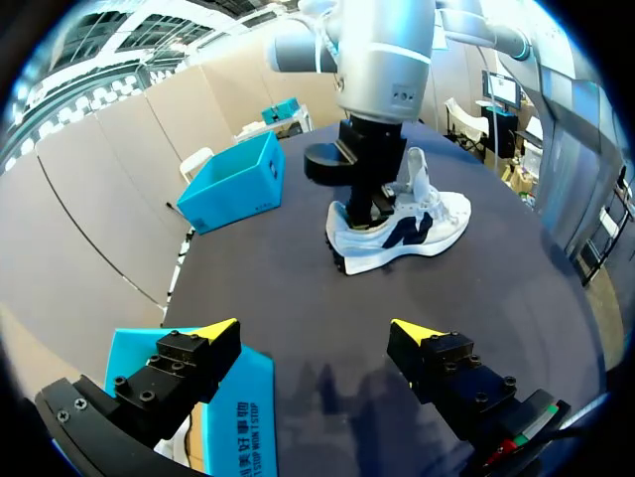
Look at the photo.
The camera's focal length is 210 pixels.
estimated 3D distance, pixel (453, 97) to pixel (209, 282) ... 2.78 m
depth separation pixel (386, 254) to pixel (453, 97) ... 1.22 m
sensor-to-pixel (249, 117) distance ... 2.19 m
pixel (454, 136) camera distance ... 1.60 m
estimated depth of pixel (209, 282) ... 0.46 m
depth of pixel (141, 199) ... 1.40 m
